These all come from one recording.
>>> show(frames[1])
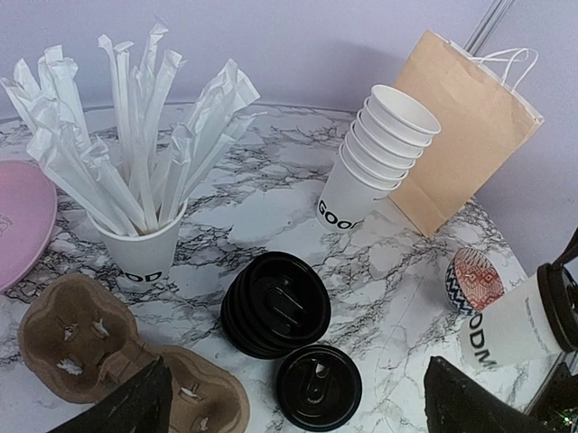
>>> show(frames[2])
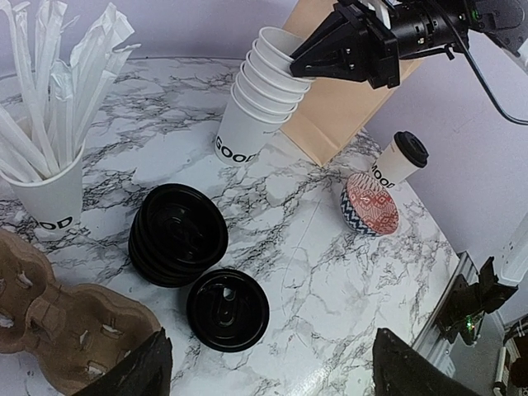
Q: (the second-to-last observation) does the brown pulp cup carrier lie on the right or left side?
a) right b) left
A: b
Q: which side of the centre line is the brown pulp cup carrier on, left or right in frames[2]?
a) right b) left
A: b
